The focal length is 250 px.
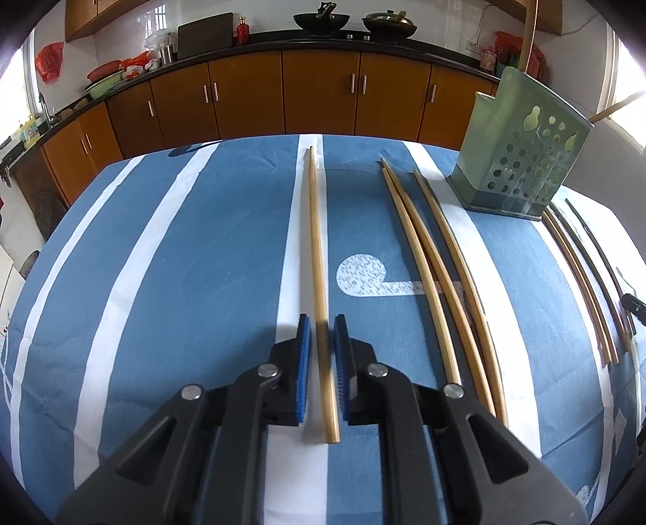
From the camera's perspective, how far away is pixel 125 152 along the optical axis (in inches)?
45.19

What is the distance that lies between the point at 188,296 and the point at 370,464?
0.456 feet

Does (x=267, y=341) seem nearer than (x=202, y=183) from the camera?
Yes

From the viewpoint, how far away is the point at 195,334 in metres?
0.124

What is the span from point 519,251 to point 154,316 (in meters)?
0.293

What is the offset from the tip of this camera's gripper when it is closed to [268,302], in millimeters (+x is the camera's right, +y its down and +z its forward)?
(-30, -13, 9)

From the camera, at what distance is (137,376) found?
10.3 cm

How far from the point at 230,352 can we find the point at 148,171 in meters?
0.269

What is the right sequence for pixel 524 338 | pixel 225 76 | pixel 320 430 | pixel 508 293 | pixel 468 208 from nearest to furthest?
pixel 320 430, pixel 524 338, pixel 508 293, pixel 468 208, pixel 225 76

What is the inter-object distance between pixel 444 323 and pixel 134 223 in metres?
0.263

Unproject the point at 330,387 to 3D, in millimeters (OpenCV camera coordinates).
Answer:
(4, 59, 108)

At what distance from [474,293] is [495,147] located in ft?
0.412

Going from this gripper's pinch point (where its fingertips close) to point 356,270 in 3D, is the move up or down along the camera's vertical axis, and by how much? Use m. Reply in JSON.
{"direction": "up", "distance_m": 0.030}

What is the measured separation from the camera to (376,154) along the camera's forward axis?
0.848 feet

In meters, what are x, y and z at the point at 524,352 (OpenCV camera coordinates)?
(0.134, 0.059, 0.116)

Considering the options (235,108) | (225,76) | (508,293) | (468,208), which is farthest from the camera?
(235,108)

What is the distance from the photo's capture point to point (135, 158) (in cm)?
27.5

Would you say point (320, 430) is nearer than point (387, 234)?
Yes

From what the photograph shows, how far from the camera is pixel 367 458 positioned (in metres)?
0.087

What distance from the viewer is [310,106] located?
110.4 cm

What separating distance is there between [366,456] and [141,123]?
1731mm

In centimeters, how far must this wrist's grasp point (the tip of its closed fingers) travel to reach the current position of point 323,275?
3.6

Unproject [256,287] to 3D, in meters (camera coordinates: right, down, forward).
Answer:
(-0.039, 0.014, 0.146)

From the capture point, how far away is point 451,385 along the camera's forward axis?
6.7 cm

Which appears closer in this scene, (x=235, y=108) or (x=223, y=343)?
(x=223, y=343)

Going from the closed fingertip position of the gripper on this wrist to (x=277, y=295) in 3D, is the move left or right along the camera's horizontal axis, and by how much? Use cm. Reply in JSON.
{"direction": "left", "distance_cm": 2.6}

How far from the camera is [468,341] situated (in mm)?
121
